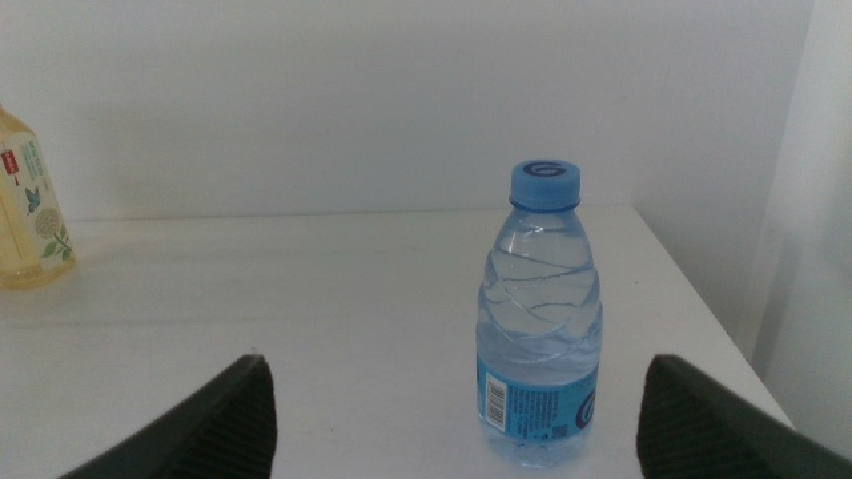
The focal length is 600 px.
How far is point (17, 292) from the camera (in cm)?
51.9
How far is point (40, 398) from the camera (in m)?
0.387
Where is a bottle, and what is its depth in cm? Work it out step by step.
Position in the image: (539, 321)
Endpoints: (478, 313), (602, 313)
Size in pixels = 602 - 478 = 124 px
Real size ~ 5.9 cm
Depth = focal length * real size / size in pixels = 600 * 5.9 / 124 = 28.5 cm
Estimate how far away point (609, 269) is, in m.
0.514
